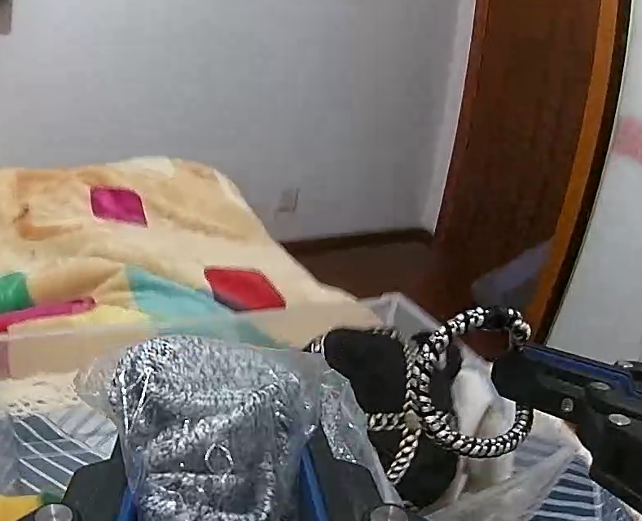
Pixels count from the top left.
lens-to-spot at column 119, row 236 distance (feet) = 2
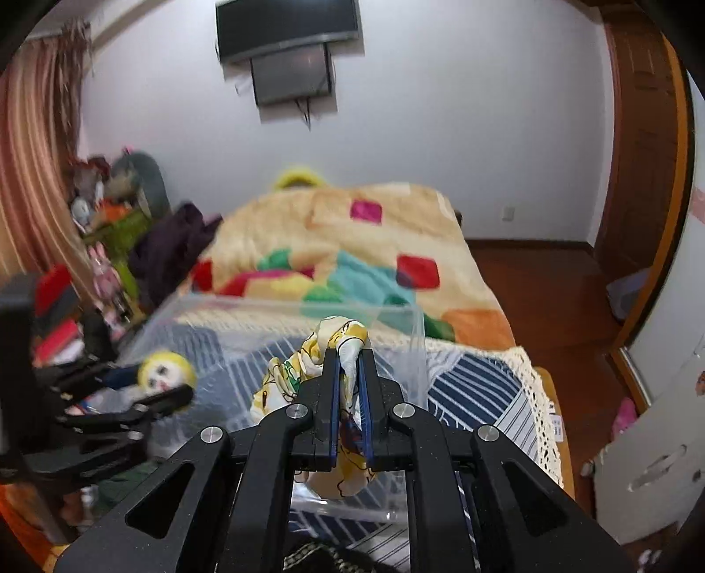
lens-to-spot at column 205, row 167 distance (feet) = 4
